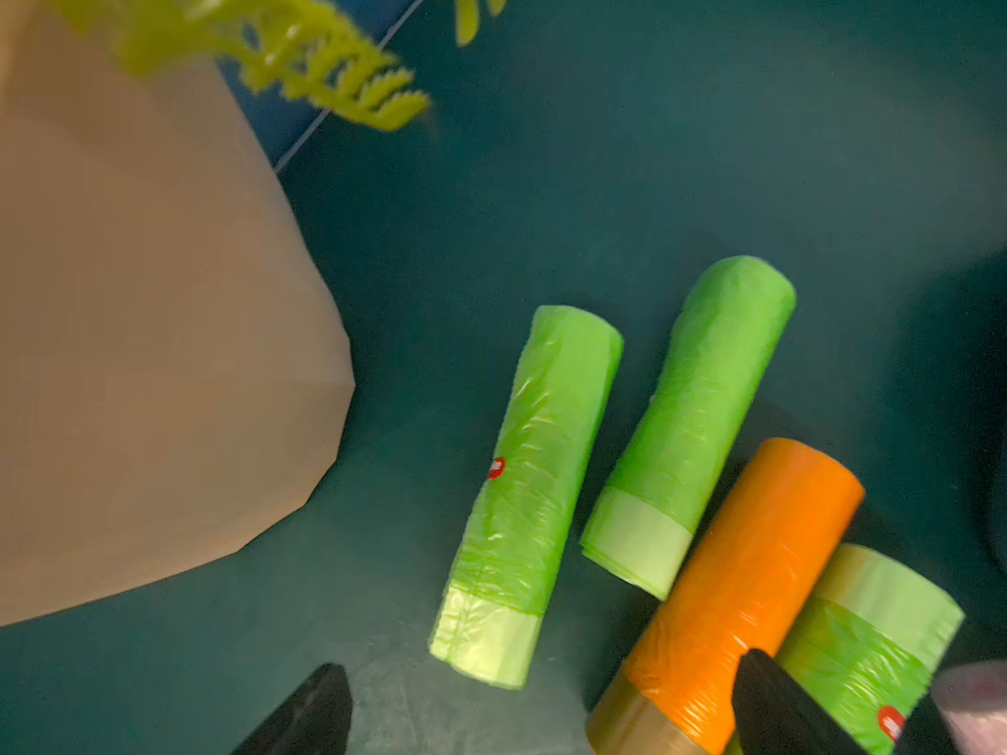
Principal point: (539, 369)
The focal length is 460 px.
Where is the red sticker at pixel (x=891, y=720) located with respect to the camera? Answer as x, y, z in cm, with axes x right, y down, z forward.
(13.1, 10.8, 16.6)

